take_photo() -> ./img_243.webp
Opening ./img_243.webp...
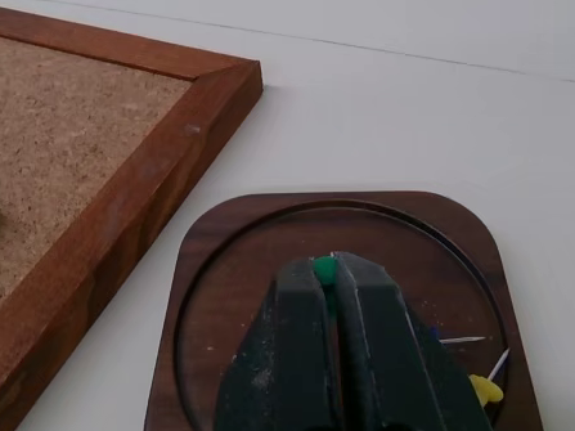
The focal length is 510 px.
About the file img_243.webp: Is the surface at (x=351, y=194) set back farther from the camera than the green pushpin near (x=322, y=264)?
yep
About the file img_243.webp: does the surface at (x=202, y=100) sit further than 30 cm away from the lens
nope
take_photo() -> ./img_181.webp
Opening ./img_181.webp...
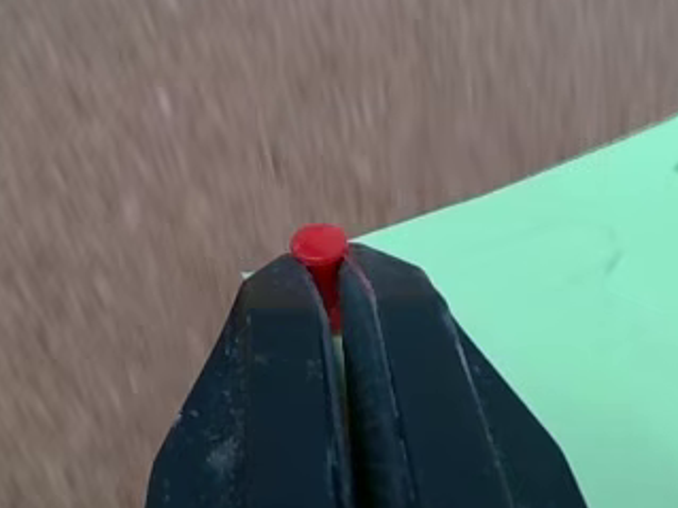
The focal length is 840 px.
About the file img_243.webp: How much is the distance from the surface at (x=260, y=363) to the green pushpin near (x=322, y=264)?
roughly 2.9 cm
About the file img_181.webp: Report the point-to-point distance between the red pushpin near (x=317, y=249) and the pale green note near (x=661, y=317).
roughly 5.7 cm
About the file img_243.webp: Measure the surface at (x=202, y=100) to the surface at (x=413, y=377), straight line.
roughly 13.8 cm
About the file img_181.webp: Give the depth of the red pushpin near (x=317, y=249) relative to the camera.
roughly 9.6 cm
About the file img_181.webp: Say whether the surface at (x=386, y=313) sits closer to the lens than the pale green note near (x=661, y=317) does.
yep
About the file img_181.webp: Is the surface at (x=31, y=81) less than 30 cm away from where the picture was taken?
yep
